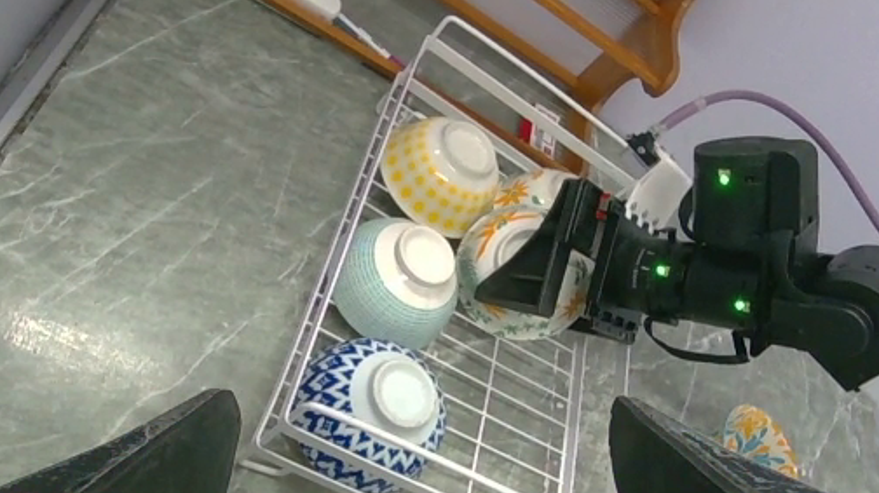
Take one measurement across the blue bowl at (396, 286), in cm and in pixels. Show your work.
True size ≈ 9.1 cm
Edge pixels: (344, 264), (456, 302)
Size in pixels = √((456 − 344)² + (302 − 264)²) = 118 px
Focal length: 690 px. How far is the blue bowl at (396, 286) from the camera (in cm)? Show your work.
Depth = focal length × true size / size in pixels = 690 × 9.1 / 118 = 53.2 cm
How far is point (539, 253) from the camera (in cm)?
51.3
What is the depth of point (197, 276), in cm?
52.5
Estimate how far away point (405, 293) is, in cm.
51.2
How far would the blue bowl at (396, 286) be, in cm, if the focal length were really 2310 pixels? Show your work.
Depth = focal length × true size / size in pixels = 2310 × 9.1 / 118 = 178.1 cm
